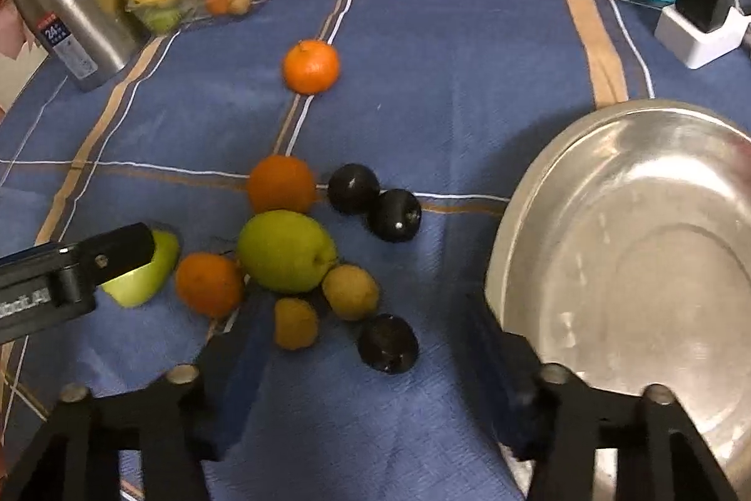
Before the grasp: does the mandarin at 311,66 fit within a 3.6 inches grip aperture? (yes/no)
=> Yes.
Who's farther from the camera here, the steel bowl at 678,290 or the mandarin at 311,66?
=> That would be the mandarin.
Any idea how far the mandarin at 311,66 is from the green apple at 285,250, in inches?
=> Roughly 5.1 inches.
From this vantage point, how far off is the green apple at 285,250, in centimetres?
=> Estimated at 16.5 centimetres.
